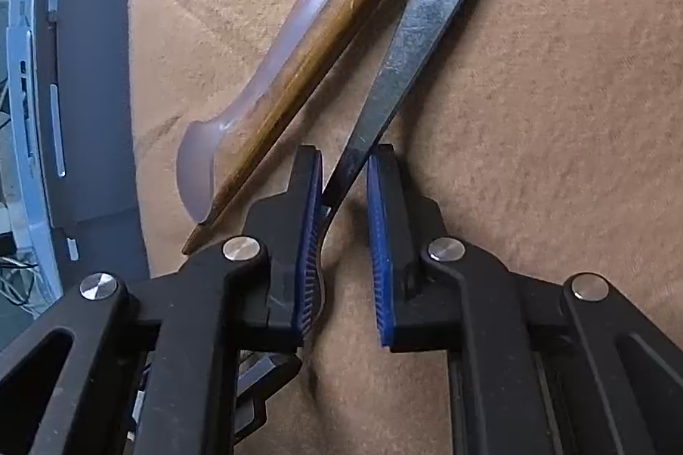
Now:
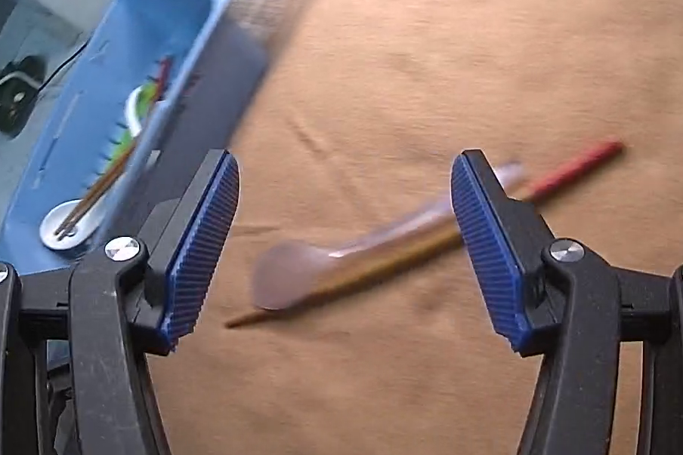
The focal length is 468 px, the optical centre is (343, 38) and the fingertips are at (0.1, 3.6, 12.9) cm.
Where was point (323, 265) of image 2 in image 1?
[222, 145]
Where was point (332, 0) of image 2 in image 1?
out of view
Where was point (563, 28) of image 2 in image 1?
out of view
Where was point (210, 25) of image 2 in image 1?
out of view
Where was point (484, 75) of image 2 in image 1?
out of view
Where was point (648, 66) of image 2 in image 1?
out of view
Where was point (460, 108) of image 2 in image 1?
out of view
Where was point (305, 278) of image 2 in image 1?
[214, 169]
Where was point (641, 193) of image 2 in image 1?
out of view
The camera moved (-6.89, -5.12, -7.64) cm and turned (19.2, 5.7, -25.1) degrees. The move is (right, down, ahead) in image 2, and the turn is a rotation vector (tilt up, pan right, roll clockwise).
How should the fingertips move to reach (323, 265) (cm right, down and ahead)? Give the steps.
In image 1: (222, 145)
Lens distortion: noticeable, but triangulation still works here
Corrected for the turn = (222, 145) rotated by (-19.2, -5.7, 25.1) degrees = (75, 245)
Parallax in x = 75 - 323 = -248 px
Pixels from centre = 75 - 343 = -268 px
Depth = (focal length * move right - pixels from centre * move ahead) / parallax = (468 * (-6.89) - (-268) * (-7.64)) / (-248) = (-3224.52 - 2047.52) / (-248) = -5272.04 / (-248) = 21.3 cm
Right of the camera ~ -1.0 cm
Down from the camera ~ 11.3 cm
Offset = (right, down, depth) - fingertips = (-1.0, 11.3, 21.3) - (0.1, 3.6, 12.9) = (-1.1, 7.7, 8.4) cm
Would the fingertips close on that exact spot? no
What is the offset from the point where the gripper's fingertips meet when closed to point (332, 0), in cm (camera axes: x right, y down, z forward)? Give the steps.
In image 1: out of view, so can't triangulate
Depth ~ 30.7 cm
Right of the camera = (x - centre x) * depth / focal length = (332 - 343) * 30.7 / 468 = -0.7 cm
Down from the camera = (y - centre y) * depth / focal length = (0 - 38) * 30.7 / 468 = -2.5 cm
Offset = (right, down, depth) - fingertips = (-0.7, -2.5, 30.7) - (0.1, 3.6, 12.9) = (-0.8, -6.1, 17.8) cm
Would the fingertips close on that exact spot? no
